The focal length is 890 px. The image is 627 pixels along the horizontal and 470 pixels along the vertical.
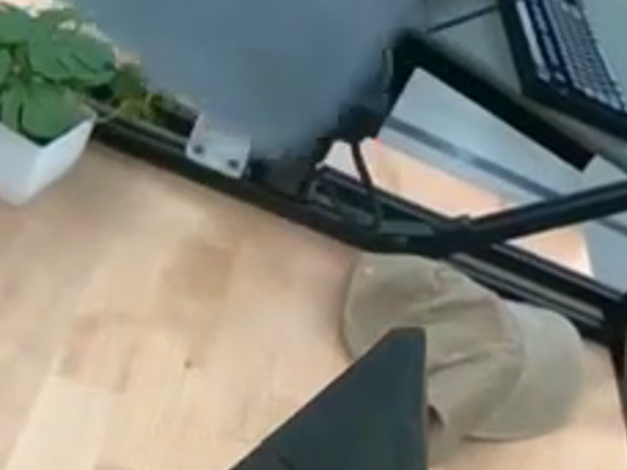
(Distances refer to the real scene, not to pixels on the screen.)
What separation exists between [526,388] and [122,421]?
1.012 feet

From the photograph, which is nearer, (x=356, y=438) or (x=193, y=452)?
(x=356, y=438)

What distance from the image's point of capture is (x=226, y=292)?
689mm

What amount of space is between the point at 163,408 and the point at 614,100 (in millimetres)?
696

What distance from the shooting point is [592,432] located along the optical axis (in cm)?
74.1

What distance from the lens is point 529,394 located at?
69.3cm

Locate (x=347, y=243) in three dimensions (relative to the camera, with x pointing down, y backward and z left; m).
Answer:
(0.007, -0.789, -0.033)

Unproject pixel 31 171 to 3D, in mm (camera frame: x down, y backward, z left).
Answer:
(-44, -638, 189)

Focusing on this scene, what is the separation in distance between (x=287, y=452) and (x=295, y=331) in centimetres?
61.5

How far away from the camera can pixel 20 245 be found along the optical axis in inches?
25.32

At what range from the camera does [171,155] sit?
0.758 metres

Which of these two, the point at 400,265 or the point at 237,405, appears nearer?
the point at 237,405

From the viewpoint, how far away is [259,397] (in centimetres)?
63.0

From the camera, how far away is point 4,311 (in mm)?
598

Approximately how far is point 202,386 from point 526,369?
0.834 ft

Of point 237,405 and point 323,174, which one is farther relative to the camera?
point 323,174

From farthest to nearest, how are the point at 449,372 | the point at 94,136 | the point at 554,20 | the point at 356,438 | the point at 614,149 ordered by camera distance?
the point at 554,20, the point at 614,149, the point at 94,136, the point at 449,372, the point at 356,438

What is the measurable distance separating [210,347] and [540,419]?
0.269 m

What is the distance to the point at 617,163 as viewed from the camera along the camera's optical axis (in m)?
1.013

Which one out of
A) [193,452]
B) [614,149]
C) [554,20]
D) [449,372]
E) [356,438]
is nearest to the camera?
[356,438]

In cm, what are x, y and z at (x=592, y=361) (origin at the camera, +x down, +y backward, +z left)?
(11.9, -81.6, -26.3)

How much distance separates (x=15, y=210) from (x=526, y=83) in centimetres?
60.2

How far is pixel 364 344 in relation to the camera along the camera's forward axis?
0.688m
